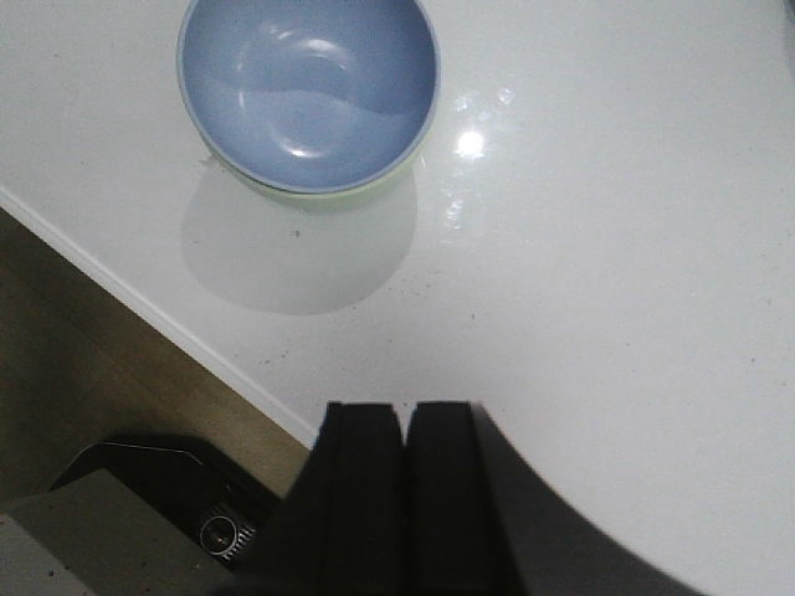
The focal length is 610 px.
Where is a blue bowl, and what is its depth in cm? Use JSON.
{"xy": [311, 93], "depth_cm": 39.0}
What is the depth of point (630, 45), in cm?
43.2
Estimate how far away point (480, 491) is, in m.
0.092
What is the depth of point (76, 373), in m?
1.094
